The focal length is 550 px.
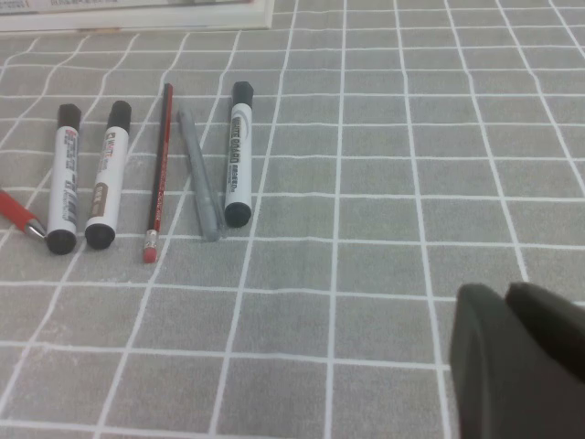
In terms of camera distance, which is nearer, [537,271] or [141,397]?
[141,397]

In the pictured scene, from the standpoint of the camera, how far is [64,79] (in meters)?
0.457

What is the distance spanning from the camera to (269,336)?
0.263 meters

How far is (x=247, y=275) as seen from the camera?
29.1 centimetres

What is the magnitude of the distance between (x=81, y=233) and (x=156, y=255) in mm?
51

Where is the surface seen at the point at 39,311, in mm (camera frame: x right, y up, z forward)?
(-124, -44, 282)

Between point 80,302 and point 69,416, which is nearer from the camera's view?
point 69,416

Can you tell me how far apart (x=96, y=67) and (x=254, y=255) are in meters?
0.266

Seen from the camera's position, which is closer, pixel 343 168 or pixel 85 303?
pixel 85 303

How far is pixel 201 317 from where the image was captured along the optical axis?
0.895 ft

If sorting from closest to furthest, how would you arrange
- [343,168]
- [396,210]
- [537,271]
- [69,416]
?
[69,416] < [537,271] < [396,210] < [343,168]

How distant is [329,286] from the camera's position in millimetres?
282

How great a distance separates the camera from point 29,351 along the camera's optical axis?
26.5 cm

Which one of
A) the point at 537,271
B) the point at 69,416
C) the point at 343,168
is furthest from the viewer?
the point at 343,168

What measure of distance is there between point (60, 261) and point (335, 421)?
17.4 cm

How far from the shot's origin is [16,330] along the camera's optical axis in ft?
0.899

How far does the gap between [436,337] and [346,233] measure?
79mm

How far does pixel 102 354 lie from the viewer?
26.1 centimetres

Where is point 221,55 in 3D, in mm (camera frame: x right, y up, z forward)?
(-54, 145, 473)

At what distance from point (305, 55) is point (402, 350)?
29.4 cm

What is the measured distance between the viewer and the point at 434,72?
431mm

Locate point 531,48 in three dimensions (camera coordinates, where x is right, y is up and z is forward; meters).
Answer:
(0.199, 0.144, 0.450)

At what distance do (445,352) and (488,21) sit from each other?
0.353m
